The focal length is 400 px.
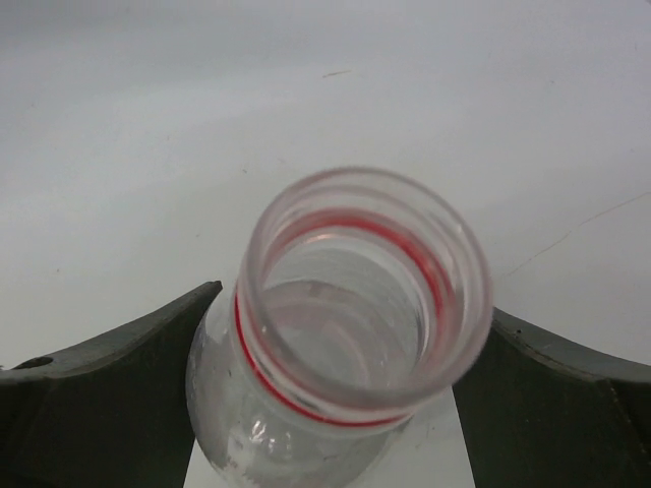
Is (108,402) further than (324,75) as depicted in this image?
No

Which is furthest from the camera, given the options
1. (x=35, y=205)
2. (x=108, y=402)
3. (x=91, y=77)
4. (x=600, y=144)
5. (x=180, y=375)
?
(x=600, y=144)

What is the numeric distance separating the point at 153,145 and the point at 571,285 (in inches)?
11.48

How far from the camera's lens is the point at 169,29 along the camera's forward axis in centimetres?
33.4

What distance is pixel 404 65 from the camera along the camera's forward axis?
1.131 ft

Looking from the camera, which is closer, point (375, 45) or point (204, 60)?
point (204, 60)

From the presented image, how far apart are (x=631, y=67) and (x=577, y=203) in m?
0.206

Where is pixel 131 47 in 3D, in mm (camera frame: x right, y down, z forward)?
(-161, -162, 319)

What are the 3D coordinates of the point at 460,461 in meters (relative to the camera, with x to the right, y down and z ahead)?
(0.064, 0.105, 0.194)

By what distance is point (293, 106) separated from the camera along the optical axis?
1.001ft

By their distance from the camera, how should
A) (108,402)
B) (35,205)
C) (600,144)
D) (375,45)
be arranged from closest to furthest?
(108,402) < (35,205) < (600,144) < (375,45)

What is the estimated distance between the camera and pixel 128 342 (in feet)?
0.293

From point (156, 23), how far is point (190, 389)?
337 mm

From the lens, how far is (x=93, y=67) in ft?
0.994

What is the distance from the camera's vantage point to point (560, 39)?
0.394 meters

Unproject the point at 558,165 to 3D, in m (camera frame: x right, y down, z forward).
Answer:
(0.177, -0.063, 0.305)

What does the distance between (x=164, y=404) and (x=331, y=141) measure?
0.228 metres

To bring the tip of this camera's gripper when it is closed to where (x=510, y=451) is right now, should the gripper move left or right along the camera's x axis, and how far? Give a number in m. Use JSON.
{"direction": "right", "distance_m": 0.042}

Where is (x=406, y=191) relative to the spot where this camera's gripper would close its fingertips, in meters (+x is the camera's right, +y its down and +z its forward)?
(0.053, -0.055, 0.124)

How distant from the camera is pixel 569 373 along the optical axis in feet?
0.224

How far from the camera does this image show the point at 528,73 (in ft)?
1.177

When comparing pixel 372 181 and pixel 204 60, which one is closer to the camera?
pixel 372 181

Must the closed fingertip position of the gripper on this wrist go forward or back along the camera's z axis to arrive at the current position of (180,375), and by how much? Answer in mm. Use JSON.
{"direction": "back", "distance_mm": 40}

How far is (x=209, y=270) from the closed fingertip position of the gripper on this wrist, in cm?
10.7

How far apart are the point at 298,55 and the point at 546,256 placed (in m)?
0.251

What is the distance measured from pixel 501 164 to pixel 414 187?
77mm

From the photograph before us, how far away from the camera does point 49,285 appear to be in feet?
0.711
